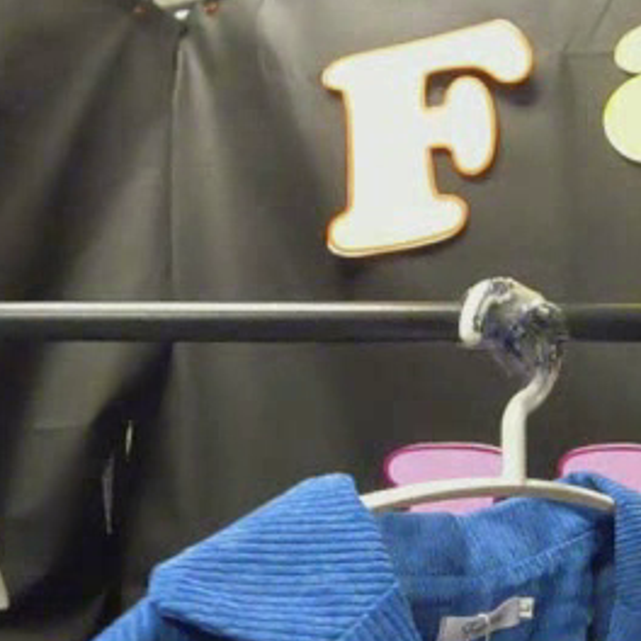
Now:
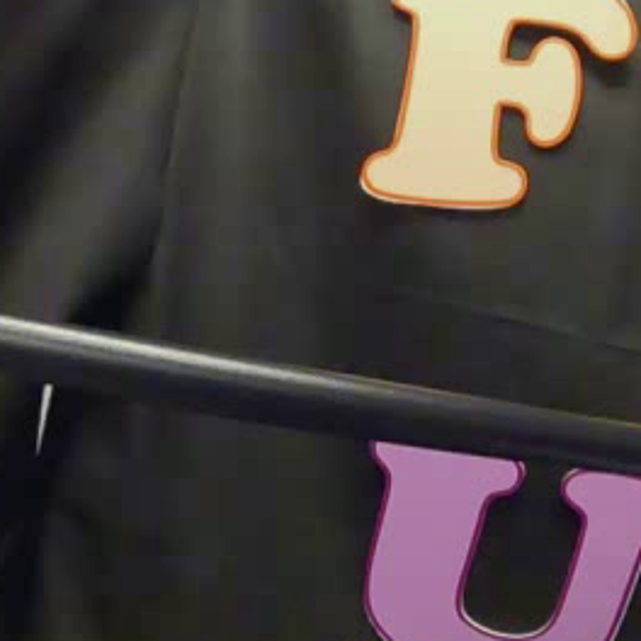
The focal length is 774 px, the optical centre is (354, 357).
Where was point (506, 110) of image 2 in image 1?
[434, 151]
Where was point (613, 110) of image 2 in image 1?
[529, 125]
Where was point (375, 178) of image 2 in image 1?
[338, 238]
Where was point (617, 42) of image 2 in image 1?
[516, 65]
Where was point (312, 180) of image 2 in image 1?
[290, 254]
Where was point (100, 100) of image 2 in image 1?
[101, 220]
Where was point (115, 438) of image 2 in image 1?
[167, 504]
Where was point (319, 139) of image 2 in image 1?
[289, 216]
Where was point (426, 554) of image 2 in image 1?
hidden
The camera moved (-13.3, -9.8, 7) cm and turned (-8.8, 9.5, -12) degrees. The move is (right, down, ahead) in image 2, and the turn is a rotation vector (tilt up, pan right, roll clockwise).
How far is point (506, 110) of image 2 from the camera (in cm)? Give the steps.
In image 1: (434, 151)
Lens distortion: too large to triangulate
Depth ≈ 76.1 cm
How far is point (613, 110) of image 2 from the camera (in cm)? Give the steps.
In image 1: (529, 125)
Lens distortion: too large to triangulate
Depth ≈ 73.8 cm
